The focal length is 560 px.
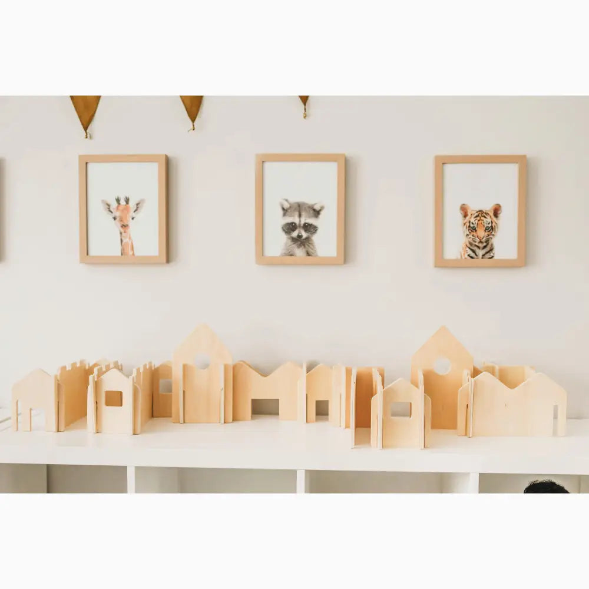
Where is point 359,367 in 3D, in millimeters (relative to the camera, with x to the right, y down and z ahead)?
(184, 206, 1580)

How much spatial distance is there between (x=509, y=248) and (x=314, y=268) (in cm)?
54

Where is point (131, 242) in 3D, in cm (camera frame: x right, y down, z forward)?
(-47, -15, 160)

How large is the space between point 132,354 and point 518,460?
1063mm

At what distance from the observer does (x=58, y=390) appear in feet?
4.50

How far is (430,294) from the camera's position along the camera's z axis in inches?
62.3

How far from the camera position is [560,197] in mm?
1549

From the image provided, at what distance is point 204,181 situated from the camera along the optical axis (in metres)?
1.59

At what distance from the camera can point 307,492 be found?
1261 millimetres

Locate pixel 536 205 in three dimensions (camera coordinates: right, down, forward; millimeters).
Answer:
(672, -248, 1554)

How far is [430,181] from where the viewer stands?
1.57 meters

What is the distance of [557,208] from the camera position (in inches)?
61.1

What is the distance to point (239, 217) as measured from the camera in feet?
5.24

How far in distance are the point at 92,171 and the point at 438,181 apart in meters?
0.98

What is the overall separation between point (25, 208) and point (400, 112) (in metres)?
1.11

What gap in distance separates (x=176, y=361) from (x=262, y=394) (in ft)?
0.80

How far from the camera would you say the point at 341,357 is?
1599 millimetres

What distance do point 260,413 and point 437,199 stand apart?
0.78 m
